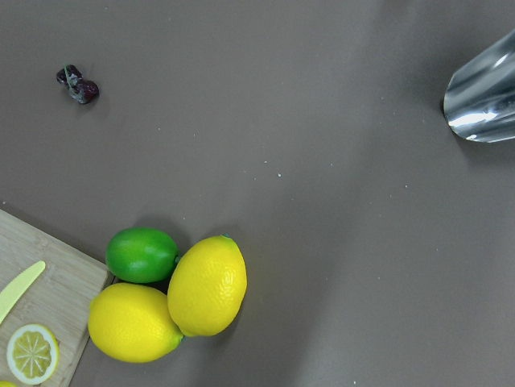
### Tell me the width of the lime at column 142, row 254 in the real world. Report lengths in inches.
2.5

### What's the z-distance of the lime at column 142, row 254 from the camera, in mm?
338

